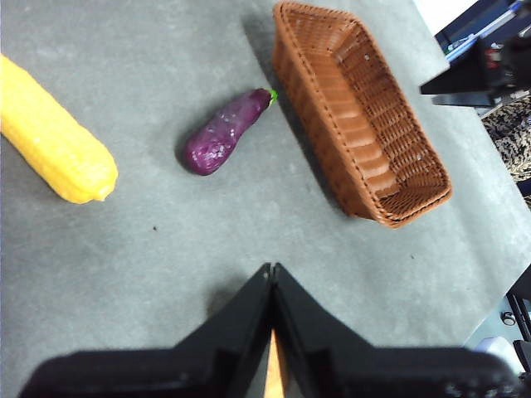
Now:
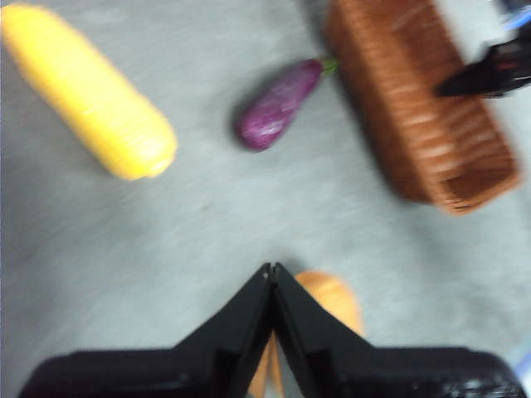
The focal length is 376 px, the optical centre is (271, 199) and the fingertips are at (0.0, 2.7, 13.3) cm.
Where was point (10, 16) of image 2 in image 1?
out of view
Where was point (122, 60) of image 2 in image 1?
[76, 91]
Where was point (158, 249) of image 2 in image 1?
[105, 270]
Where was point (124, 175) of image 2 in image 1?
[73, 198]
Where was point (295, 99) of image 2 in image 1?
[243, 125]
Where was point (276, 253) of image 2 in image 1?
[223, 270]
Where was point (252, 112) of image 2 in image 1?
[201, 137]
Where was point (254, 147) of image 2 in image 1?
[202, 170]
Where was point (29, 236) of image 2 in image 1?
out of view
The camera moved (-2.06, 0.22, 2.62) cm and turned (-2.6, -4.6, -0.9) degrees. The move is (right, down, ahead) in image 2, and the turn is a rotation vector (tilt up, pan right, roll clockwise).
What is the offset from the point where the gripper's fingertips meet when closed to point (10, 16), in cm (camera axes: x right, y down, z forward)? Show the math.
Match in image 1: out of view, so can't triangulate
Estimated depth ≈ 23.1 cm
Right of the camera = (x - centre x) · depth / focal length = (10 - 271) · 23.1 / 376 = -16.0 cm
Down from the camera = (y - centre y) · depth / focal length = (16 - 199) · 23.1 / 376 = -11.2 cm
Offset = (right, down, depth) - fingertips = (-16.0, -11.2, 23.1) - (0.0, 2.7, 13.3) = (-16.0, -13.9, 9.8) cm
If I closed now, would that point be between the fingertips? no
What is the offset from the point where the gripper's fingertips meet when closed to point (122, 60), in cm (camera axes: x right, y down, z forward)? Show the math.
Match in image 1: (76, 91)
Lens distortion: small
Corrected for the turn = (76, 91) rotated by (2.6, 4.6, 0.9) degrees = (112, 74)
Disparity in y = 74 - 60 = 14 px
Pixels from centre = 74 - 199 = -125 px
Depth = (focal length · move down - pixels from centre · move ahead) / disparity = (376 · 0.22 - (-125) · 2.62) / 14 = (82.72 - (-327.5)) / 14 = 410.22 / 14 = 29.3 cm
Right of the camera = (x - centre x) · depth / focal length = (122 - 271) · 29.3 / 376 = -11.6 cm
Down from the camera = (y - centre y) · depth / focal length = (60 - 199) · 29.3 / 376 = -10.8 cm
Offset = (right, down, depth) - fingertips = (-11.6, -10.8, 29.3) - (0.0, 2.7, 13.3) = (-11.6, -13.5, 16.0) cm
If I closed now, would that point be between the fingertips? no
